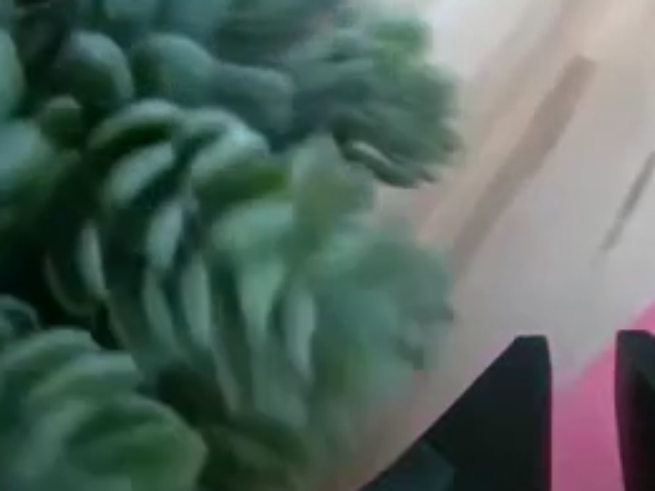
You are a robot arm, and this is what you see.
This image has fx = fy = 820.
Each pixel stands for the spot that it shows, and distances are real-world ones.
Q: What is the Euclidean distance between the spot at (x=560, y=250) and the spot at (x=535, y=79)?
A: About 0.050 m, straight-line.
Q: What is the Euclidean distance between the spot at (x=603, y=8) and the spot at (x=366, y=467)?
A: About 0.129 m, straight-line.
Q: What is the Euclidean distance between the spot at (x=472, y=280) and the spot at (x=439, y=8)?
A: About 0.087 m, straight-line.
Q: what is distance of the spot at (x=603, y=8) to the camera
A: Its depth is about 0.199 m.
